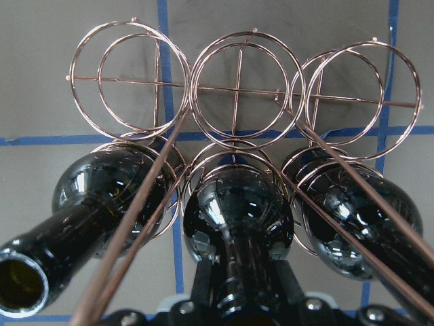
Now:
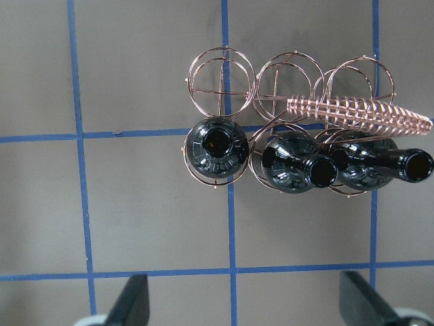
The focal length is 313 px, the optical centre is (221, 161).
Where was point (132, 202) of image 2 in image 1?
hidden
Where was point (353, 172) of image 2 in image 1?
[337, 251]
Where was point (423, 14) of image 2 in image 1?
out of view
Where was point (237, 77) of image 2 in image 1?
[180, 59]
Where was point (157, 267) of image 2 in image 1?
hidden
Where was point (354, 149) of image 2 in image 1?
[346, 214]
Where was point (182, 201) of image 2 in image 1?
hidden
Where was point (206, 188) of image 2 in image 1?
hidden
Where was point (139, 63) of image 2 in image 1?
[33, 36]
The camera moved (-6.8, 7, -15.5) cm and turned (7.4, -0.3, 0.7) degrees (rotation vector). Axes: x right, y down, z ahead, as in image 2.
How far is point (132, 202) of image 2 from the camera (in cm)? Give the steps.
Match in image 1: hidden, so can't triangulate
Depth ≈ 52.2 cm
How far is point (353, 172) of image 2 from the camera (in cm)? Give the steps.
Match in image 1: (337, 251)
Lens distortion: small
With the camera's turn undone = (337, 251) rotated by (-7.4, 0.3, -0.7) degrees = (346, 295)
Disparity in y = 295 - 172 = 123 px
Pixels from centre = 295 - 161 = 134 px
Depth = (focal length · move down - pixels from centre · move ahead) / disparity = (313 · 7 - 134 · (-15.5)) / 123 = (2191 - (-2077)) / 123 = 4268 / 123 = 34.7 cm
